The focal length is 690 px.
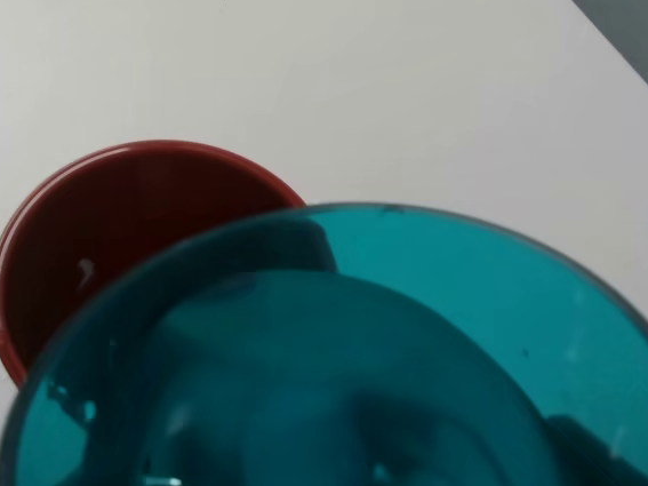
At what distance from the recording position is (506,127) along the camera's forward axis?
318mm

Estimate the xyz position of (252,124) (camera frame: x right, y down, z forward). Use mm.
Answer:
(-30, -50, 292)

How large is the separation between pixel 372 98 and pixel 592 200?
0.357 feet

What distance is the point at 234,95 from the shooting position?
0.295 meters

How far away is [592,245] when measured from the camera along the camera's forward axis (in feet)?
0.998

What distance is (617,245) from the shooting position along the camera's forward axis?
0.307m

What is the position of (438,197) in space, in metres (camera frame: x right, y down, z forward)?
(0.049, -0.020, 0.297)

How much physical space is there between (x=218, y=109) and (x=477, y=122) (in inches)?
4.54

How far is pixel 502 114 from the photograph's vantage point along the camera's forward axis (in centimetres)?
32.0

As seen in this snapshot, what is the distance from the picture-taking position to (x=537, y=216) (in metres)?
0.304

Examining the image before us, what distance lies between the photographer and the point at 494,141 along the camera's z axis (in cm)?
31.4

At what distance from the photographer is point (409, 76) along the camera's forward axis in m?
0.318

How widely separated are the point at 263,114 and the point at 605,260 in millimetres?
160

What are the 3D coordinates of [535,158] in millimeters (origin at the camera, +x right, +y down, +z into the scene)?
(95, -38, 315)

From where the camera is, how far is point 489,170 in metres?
0.308
